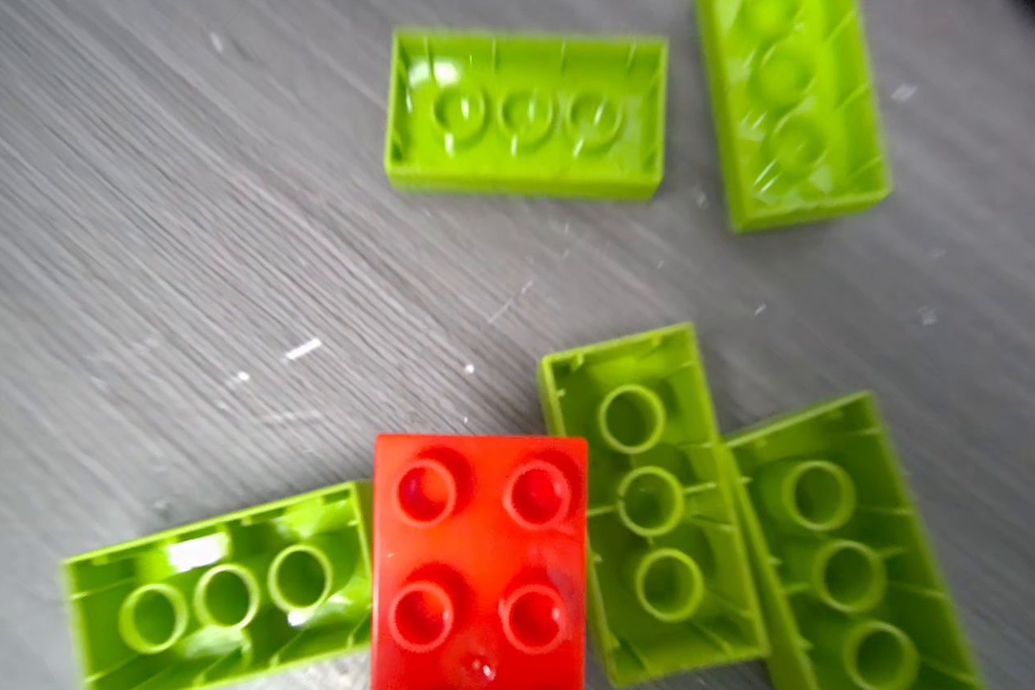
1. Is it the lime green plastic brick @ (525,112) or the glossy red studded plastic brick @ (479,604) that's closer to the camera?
The glossy red studded plastic brick.
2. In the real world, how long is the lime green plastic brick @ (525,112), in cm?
~6.4 cm.
